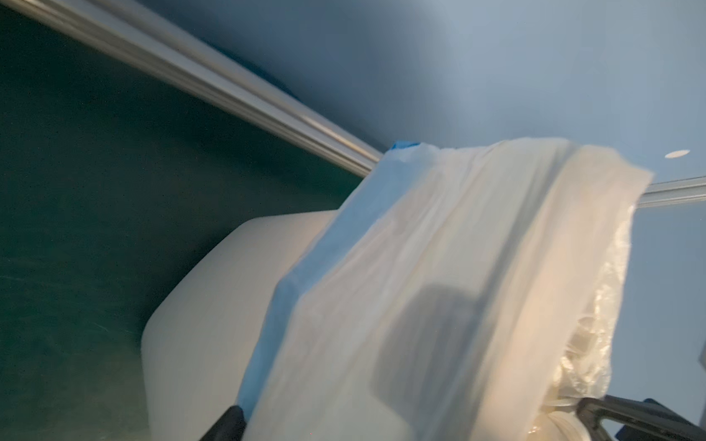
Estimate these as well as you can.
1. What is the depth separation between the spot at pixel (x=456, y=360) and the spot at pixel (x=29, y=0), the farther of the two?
About 5.0 inches
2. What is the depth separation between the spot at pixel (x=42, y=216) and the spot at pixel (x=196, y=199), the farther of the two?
About 3.3 inches
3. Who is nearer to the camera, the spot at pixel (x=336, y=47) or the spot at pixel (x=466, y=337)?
The spot at pixel (x=466, y=337)
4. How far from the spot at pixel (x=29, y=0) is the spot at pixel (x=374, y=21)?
About 9.7 inches
